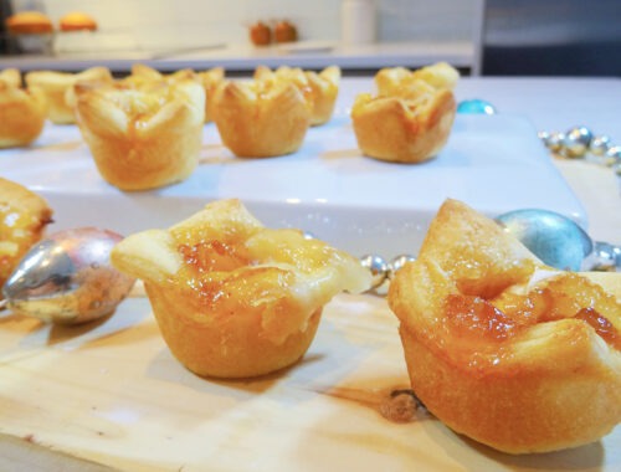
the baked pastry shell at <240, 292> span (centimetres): 6.2
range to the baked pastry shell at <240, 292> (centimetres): 22.0
